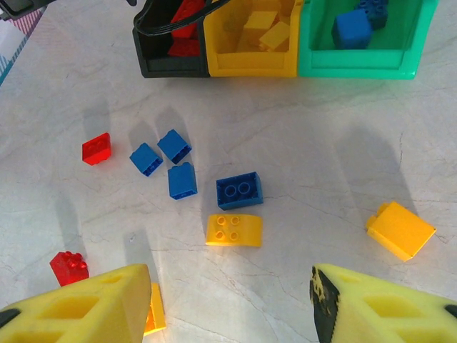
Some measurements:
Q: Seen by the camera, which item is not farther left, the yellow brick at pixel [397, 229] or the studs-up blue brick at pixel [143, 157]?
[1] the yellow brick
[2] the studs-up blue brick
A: 1
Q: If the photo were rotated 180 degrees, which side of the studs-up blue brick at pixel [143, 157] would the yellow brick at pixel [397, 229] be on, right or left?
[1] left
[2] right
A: 1
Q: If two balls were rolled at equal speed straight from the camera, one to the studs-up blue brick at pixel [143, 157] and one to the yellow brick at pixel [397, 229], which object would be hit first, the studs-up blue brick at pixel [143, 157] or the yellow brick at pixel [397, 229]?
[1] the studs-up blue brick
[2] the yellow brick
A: 2
